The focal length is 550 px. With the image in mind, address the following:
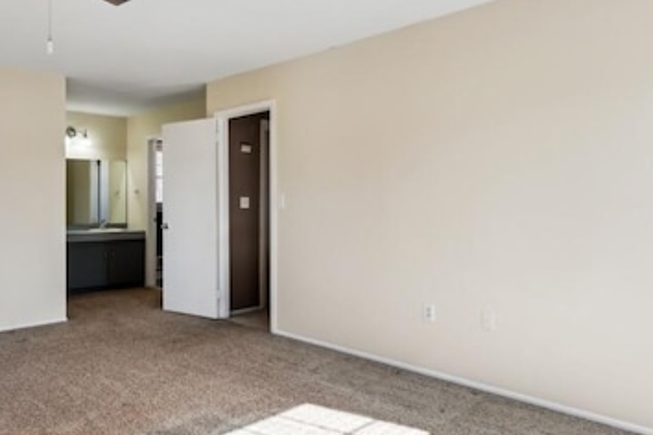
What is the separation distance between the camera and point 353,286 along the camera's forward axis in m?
4.33

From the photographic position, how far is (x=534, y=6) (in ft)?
10.8

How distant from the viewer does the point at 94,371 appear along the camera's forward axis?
3.72 m

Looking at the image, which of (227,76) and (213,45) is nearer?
(213,45)

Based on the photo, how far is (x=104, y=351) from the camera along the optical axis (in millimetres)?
4221

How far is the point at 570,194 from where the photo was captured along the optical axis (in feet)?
10.6

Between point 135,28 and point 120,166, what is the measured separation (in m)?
4.29

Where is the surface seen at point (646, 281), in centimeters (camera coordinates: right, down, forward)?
(159, 31, 300)

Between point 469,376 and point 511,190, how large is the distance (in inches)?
48.0

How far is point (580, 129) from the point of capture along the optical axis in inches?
125

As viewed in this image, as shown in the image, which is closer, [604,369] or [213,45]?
[604,369]

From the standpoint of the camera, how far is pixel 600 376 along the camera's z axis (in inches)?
125

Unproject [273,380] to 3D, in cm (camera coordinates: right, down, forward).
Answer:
(-37, 108, 368)

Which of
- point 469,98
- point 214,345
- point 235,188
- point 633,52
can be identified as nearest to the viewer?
point 633,52

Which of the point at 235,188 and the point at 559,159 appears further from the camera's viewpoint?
the point at 235,188

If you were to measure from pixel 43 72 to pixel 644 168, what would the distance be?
4820 millimetres

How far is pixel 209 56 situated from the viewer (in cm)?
450

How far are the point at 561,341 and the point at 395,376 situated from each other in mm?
1072

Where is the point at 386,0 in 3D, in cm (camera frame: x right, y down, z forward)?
(35, -134, 338)

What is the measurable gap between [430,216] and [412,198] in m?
0.19

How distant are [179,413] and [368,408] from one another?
107 centimetres

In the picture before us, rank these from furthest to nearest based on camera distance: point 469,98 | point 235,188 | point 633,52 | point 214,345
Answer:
point 235,188, point 214,345, point 469,98, point 633,52

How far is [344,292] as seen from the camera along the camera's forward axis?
14.4 ft
